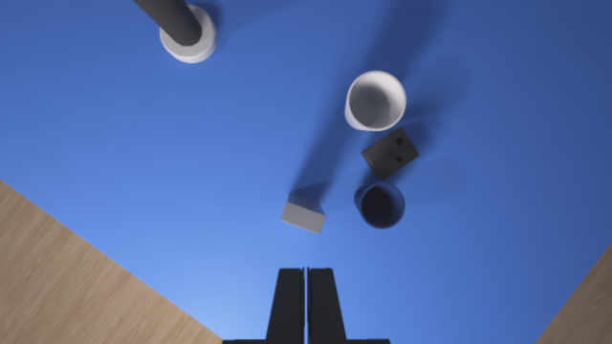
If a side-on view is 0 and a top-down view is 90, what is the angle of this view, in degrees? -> 88
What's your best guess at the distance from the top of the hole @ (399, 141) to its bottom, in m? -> 0.019
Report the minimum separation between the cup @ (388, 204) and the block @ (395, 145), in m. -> 0.012
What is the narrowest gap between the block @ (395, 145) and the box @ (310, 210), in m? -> 0.109
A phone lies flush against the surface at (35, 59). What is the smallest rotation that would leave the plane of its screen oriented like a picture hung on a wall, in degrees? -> 90
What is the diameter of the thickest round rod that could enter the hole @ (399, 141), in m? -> 0.013
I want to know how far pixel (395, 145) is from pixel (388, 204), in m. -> 0.099
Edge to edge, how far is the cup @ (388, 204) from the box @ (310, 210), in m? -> 0.052
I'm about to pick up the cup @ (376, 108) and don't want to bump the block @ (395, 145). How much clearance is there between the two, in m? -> 0.023
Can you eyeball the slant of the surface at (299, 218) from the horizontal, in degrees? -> 0
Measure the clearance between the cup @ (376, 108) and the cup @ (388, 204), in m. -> 0.075
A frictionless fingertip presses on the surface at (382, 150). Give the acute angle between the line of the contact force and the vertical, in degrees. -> 0
